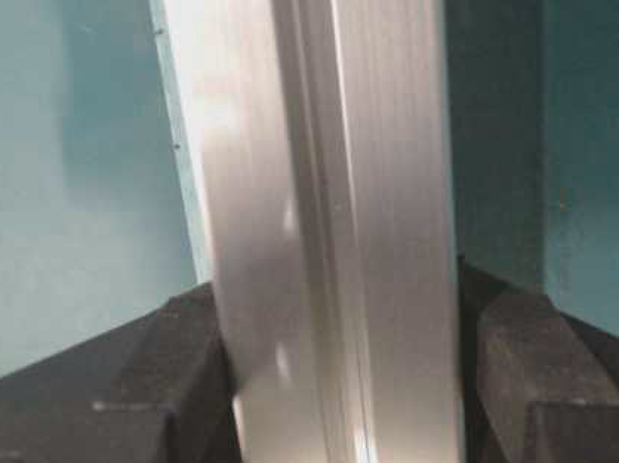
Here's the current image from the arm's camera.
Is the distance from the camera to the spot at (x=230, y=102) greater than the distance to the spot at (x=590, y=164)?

No.

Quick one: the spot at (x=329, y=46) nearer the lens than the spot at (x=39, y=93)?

Yes.

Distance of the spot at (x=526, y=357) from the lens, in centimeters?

10.0

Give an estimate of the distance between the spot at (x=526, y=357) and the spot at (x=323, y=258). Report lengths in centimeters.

2.7

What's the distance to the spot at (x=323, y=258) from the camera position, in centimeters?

11.4

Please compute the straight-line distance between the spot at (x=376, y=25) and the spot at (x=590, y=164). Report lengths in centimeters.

8.0

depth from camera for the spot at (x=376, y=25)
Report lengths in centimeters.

10.3

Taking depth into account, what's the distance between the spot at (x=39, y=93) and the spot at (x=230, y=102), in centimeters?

7.2

